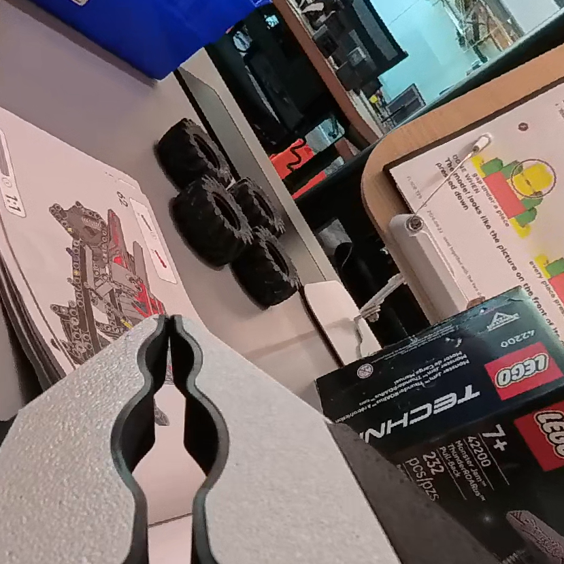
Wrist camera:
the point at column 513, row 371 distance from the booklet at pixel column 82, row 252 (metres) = 0.237
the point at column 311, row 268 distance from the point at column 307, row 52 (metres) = 1.351
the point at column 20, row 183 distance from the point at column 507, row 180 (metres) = 0.359
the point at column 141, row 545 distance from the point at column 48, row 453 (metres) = 0.024
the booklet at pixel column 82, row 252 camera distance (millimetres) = 233
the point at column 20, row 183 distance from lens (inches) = 8.7
